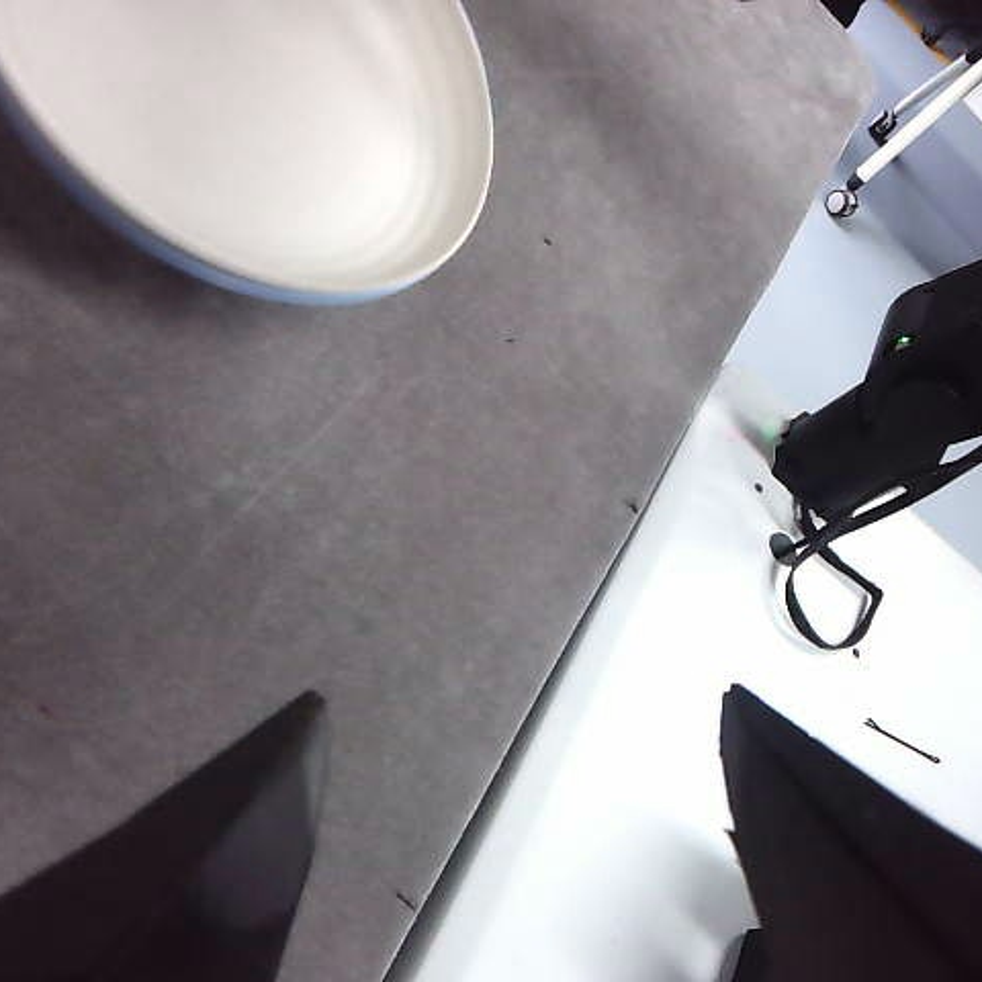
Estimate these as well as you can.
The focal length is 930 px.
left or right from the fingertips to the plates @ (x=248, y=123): left
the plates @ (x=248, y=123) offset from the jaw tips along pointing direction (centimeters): 32.5
